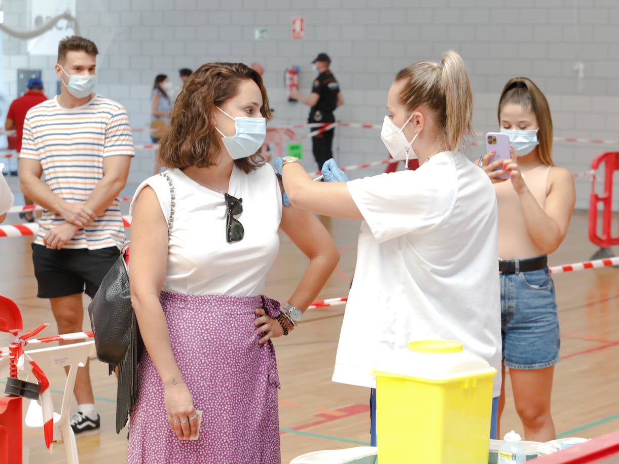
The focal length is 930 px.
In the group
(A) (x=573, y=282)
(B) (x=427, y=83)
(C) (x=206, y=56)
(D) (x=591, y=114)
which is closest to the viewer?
(B) (x=427, y=83)

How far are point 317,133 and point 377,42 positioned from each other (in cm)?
185

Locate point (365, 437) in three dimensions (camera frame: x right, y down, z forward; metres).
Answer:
(0.25, 0.92, 4.15)

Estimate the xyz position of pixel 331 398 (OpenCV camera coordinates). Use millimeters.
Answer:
(114, 853, 4757)

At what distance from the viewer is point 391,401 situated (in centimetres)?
173

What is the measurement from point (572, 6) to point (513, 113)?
33.1ft

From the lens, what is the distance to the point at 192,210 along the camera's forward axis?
2248 mm

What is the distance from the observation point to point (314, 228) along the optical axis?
248cm

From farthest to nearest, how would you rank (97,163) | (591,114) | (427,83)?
1. (591,114)
2. (97,163)
3. (427,83)

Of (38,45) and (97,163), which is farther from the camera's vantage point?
(38,45)

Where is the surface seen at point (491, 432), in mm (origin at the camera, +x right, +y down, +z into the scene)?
(472, 522, 2415)

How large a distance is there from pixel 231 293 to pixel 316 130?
11729 mm

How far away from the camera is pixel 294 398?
4739 mm

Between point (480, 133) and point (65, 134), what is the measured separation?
978 cm

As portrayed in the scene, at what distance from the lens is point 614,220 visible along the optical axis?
463 inches

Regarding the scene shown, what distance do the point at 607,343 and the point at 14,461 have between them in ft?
15.0

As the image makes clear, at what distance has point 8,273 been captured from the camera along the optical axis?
26.9ft

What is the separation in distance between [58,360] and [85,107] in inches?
64.8

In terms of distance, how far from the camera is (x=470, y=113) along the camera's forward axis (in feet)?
6.99

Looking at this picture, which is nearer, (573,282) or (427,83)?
(427,83)

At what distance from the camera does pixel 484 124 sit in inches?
524

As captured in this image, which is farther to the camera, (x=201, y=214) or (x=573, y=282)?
(x=573, y=282)

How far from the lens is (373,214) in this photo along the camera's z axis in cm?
201
